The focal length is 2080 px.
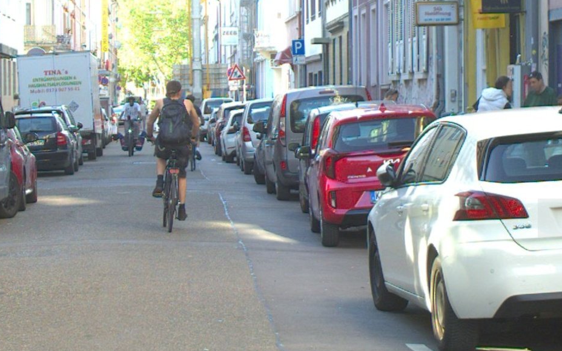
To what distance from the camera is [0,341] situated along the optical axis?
13041 millimetres

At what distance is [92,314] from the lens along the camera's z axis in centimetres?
1448

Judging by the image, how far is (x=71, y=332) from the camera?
13.4m

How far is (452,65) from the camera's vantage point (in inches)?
1663

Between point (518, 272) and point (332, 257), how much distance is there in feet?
26.9

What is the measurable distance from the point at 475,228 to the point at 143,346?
2.14m

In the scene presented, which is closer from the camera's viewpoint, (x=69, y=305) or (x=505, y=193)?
(x=505, y=193)

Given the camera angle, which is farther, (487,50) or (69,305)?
(487,50)

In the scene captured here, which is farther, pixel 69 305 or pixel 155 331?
pixel 69 305

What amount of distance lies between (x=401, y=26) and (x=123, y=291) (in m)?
37.0

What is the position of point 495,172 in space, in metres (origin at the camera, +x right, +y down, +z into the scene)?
(1.29, -0.02, 12.56)

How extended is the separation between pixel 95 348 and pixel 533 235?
2.71 meters

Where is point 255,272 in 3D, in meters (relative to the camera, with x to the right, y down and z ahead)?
(-0.23, 0.85, 18.28)

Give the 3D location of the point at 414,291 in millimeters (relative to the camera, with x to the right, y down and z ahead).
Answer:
(947, 819, 14816)

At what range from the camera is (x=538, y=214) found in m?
12.3

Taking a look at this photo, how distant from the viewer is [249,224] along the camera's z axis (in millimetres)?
25244

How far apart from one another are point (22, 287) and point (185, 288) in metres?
1.33

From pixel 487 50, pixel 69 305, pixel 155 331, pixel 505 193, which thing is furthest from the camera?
pixel 487 50

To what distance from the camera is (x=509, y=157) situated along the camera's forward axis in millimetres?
12449

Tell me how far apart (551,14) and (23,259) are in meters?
13.2

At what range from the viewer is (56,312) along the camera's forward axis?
14625mm

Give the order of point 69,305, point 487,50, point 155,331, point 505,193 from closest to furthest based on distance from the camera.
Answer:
point 505,193
point 155,331
point 69,305
point 487,50

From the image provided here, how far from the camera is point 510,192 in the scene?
12.3m
